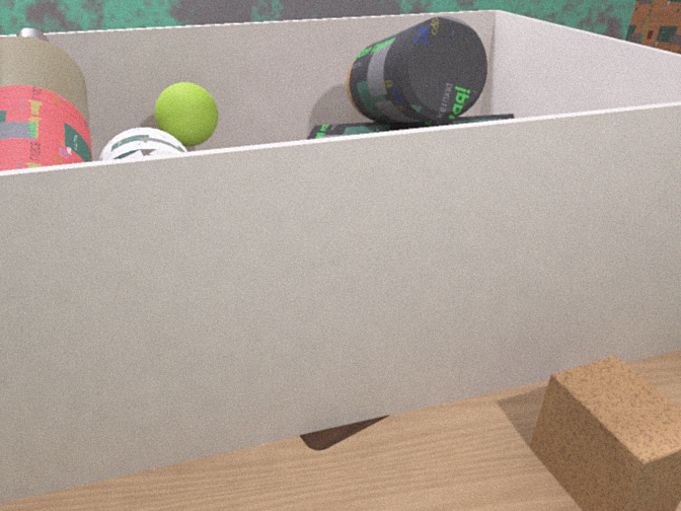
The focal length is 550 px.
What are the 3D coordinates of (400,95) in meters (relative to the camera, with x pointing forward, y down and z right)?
(0.444, -0.128, 0.048)

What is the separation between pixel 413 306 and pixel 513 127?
127 millimetres

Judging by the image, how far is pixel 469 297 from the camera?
0.38 meters

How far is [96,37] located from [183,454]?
44.7 cm

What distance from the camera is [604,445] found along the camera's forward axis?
325 millimetres

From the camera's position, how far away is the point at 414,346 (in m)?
0.39

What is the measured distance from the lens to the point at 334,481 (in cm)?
36.5

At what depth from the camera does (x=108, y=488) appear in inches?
13.96

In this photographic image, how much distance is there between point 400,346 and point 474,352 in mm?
63

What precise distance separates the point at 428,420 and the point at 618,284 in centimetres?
17.4

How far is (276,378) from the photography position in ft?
1.18

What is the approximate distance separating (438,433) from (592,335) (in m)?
0.15

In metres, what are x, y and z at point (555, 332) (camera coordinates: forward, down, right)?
(0.424, 0.058, 0.163)

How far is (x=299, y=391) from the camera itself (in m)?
0.37

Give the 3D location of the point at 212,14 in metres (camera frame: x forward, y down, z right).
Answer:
(0.851, -0.378, -0.201)

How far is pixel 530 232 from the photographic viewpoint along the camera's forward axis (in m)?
0.36

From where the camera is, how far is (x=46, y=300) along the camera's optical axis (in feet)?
0.93
